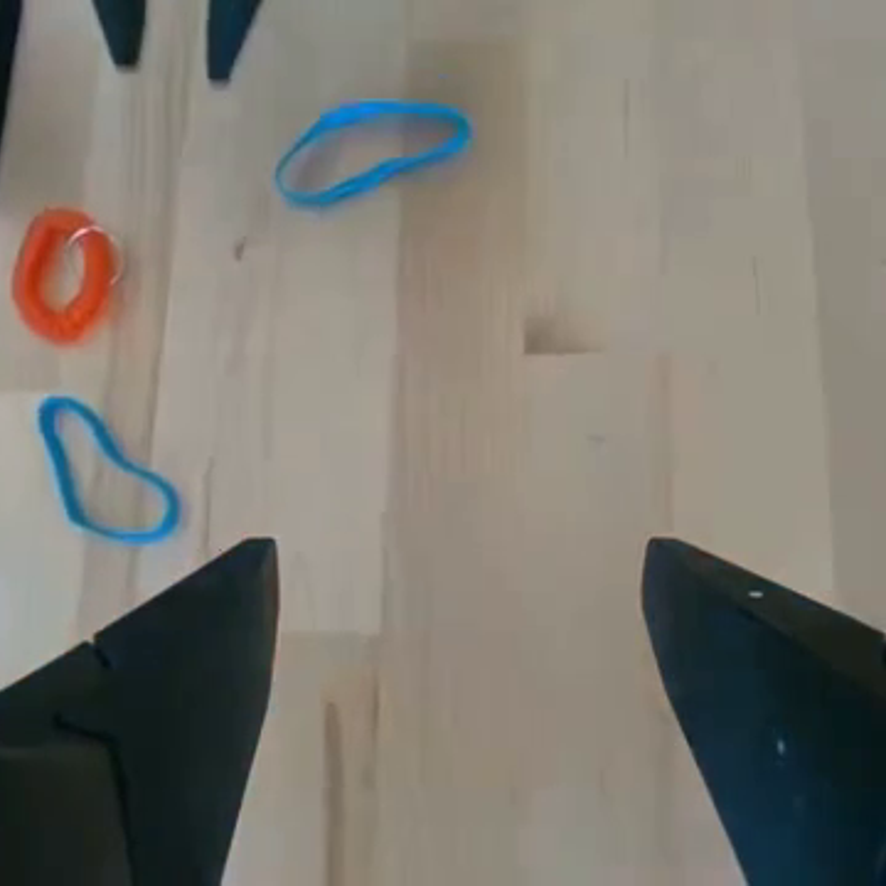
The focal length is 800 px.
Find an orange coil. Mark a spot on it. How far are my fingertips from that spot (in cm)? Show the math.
Where the fingertips would meet: pixel (473, 573), depth: about 10.9 cm
Orange coil: pixel (62, 230), depth: about 32.9 cm
Ahead = object depth - fingertip depth = 32.9 - 10.9 = 22.0 cm
Right of the fingertips: about -14.8 cm
Down from the fingertips: about -10.4 cm
Distance = sqrt(ahead^2 + right^2 + down^2) = sqrt(22.0^2 + (-14.8)^2 + (-10.4)^2) = 28.5 cm
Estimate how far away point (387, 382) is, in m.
0.29
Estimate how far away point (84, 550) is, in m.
0.30
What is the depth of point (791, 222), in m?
0.27
